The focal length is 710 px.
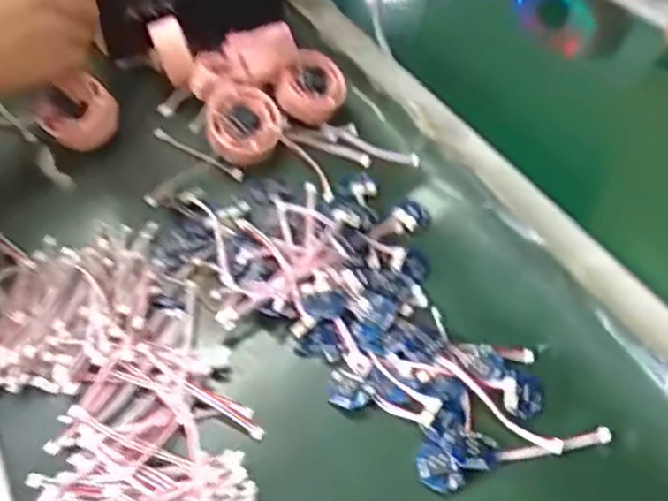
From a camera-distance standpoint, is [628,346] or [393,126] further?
[393,126]

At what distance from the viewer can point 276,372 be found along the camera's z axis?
16.80 inches

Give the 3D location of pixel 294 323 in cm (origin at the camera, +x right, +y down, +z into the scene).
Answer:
(-2.4, 4.5, 43.2)

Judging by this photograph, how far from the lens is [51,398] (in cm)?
40.6

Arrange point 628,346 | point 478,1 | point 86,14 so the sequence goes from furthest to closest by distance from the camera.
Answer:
point 478,1 > point 86,14 > point 628,346

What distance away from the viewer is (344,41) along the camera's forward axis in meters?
0.670

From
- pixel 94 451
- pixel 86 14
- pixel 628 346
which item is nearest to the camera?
pixel 94 451

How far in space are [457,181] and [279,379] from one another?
0.206 meters

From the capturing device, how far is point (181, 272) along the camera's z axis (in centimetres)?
47.0

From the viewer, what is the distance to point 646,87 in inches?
31.82

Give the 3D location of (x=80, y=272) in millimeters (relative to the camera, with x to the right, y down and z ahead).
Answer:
(-161, 14, 448)

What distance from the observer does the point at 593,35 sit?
0.874 m

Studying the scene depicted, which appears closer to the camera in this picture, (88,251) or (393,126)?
(88,251)

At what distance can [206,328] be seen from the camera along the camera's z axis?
0.442 m

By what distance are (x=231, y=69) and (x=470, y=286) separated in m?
0.263

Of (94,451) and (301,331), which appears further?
(301,331)

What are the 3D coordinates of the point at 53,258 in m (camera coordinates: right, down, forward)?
(-0.184, 0.005, 0.464)

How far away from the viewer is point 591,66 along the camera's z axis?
0.894 m

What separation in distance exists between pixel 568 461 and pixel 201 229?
27.6 centimetres

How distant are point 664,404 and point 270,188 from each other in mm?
297

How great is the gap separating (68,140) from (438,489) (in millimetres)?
378

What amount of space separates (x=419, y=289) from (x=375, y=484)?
0.445 feet

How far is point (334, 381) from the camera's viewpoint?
41.1 cm
